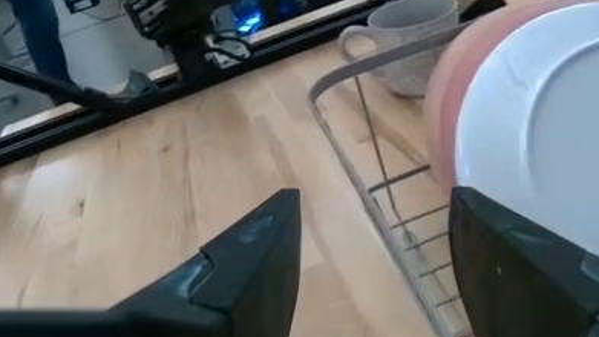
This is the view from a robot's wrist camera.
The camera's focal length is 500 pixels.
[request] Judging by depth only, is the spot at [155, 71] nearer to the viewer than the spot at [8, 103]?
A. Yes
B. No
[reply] A.
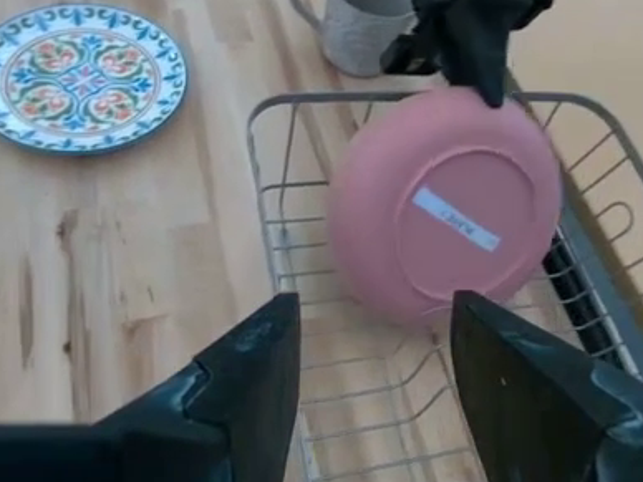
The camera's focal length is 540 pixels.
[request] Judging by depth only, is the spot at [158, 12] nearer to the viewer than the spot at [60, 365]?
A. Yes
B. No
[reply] B.
